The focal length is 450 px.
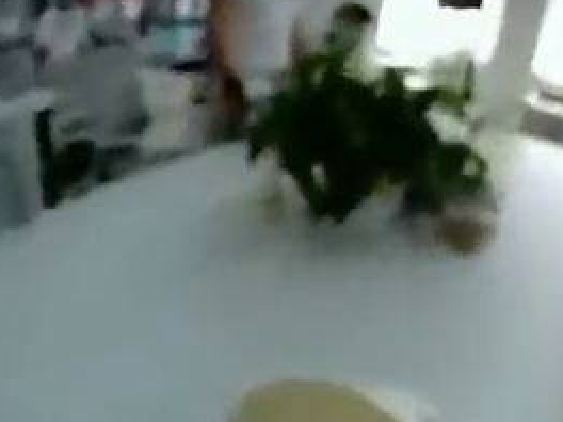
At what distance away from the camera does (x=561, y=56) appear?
4061 mm

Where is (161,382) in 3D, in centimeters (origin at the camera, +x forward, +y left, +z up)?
(47.8, 14.6, -18.2)

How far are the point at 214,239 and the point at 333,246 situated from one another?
0.21 m

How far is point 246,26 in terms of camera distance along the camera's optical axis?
143.3 centimetres

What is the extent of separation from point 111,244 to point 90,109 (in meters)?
1.88

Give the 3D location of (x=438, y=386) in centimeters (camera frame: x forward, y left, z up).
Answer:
(45.1, -16.8, -19.4)

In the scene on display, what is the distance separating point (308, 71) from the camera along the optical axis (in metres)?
0.74

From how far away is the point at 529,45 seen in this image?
167.76 inches

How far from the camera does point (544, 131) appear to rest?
295.7 cm

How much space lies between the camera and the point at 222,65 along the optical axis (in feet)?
4.42

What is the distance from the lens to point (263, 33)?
57.78 inches

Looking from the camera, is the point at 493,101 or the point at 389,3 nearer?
the point at 493,101

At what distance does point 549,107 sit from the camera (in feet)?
9.72

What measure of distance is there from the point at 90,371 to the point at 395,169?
52.4 cm

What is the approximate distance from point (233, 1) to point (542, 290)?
1.28m

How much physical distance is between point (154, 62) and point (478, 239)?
4.34 m

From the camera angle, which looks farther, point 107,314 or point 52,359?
point 107,314

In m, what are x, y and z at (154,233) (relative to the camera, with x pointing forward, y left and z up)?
(0.816, 0.236, -0.033)

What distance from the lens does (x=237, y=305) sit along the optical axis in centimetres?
60.9

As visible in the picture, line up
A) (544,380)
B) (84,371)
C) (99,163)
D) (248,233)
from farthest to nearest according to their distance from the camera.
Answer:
(99,163)
(248,233)
(84,371)
(544,380)

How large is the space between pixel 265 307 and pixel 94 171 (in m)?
1.60

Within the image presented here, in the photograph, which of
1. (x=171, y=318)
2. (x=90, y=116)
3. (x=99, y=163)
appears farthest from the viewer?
(x=90, y=116)

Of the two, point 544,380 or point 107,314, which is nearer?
point 544,380
